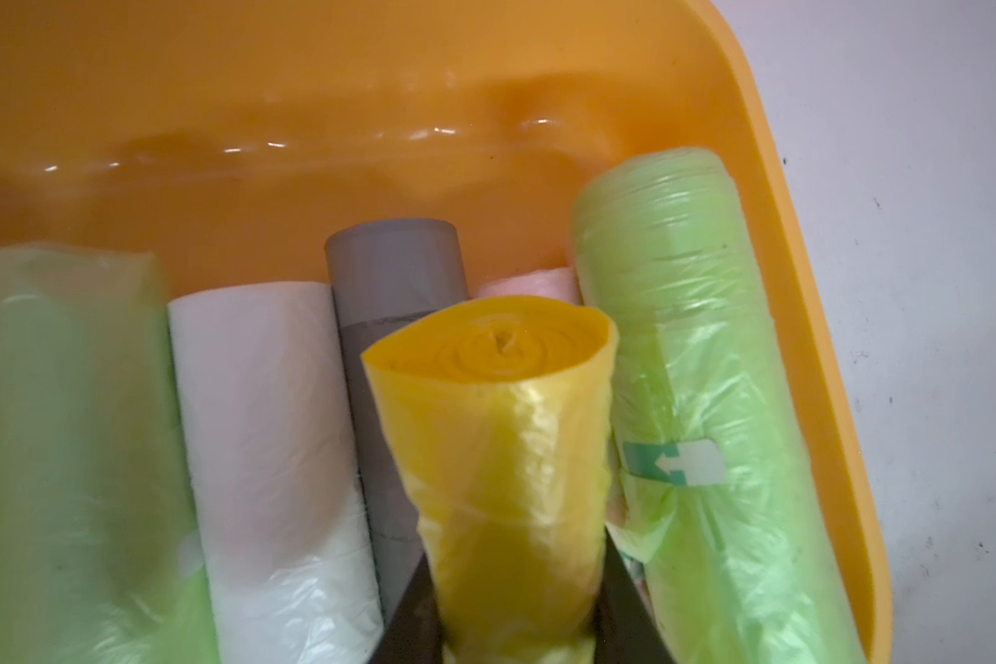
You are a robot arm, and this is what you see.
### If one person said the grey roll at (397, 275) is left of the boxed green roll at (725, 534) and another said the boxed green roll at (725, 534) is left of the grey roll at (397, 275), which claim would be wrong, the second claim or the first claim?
the second claim

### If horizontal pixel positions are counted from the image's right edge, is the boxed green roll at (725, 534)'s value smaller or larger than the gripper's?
smaller

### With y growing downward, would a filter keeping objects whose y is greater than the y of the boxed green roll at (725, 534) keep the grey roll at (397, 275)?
no

